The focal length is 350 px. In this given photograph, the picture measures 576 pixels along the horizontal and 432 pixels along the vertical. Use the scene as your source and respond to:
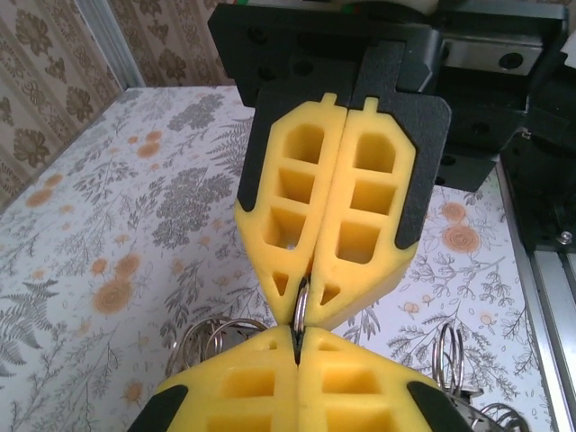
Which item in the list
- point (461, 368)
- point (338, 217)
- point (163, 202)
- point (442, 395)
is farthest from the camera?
point (163, 202)

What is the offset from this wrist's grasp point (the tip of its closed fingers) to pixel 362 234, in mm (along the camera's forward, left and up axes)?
(0, -17, 30)

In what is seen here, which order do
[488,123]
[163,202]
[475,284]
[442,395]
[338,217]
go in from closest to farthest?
[442,395] < [338,217] < [488,123] < [475,284] < [163,202]

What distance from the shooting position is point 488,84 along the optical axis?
109mm

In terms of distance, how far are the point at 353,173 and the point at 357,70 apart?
0.030 m

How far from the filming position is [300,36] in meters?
0.102

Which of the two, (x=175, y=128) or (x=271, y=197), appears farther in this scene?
(x=175, y=128)

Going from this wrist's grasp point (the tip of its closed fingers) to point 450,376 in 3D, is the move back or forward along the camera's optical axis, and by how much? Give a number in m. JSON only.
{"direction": "forward", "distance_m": 0.200}

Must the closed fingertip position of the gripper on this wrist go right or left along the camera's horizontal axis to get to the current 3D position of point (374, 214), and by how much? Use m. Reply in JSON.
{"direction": "right", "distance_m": 0.020}

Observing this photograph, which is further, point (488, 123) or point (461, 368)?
point (461, 368)

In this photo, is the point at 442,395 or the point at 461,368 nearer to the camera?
the point at 442,395

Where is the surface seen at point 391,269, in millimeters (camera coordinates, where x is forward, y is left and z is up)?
(88, -25, -13)

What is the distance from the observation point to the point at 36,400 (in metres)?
0.332

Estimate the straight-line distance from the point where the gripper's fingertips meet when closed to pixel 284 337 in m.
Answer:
0.012

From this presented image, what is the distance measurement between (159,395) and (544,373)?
34.3cm

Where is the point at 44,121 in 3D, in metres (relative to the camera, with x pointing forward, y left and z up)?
(0.634, 0.450, 0.173)

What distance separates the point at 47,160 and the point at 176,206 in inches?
13.48

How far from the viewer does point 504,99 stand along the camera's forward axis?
110 millimetres

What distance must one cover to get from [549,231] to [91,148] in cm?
69.6

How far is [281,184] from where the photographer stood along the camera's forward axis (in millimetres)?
100

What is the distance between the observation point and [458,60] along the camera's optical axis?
10.5 cm

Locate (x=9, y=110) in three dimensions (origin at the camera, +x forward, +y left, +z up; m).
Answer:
(0.573, 0.465, 0.176)

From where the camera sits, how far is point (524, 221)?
384mm

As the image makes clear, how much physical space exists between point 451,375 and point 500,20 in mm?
277

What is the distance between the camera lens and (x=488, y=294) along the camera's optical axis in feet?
1.122

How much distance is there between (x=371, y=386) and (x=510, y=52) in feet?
0.316

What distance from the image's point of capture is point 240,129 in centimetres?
59.9
